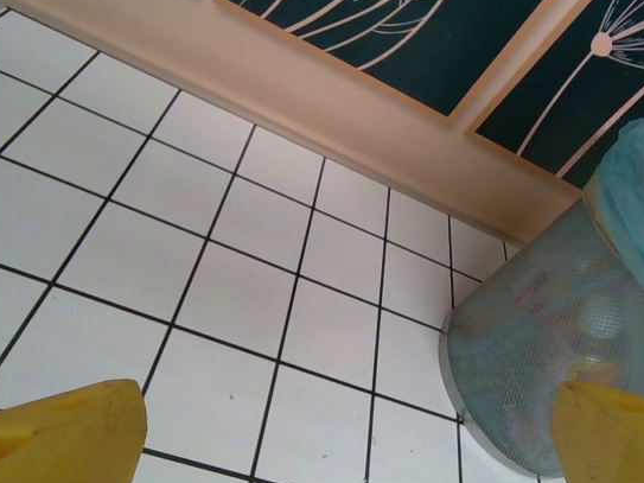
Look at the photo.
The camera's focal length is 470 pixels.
Input: Answer this for the image: the spot at pixel column 518, row 395 closer to the camera than the spot at pixel column 463, row 67? True or false?
Output: True.
Input: Say whether the spot at pixel column 391, row 280 sits closer to the lens than the spot at pixel column 252, row 274 does. True or false?
Output: False.
Input: Distance, the spot at pixel column 477, row 239 to the spot at pixel column 463, row 67?
Output: Around 24.4 centimetres.
Input: If you stretched a string from the spot at pixel column 391, row 280 straight to the spot at pixel column 78, row 39, how long would it be?
Output: Around 47.0 centimetres.
Input: Tell me: the spot at pixel column 477, row 239 or the spot at pixel column 78, row 39, which is nearer the camera?
Output: The spot at pixel column 78, row 39.
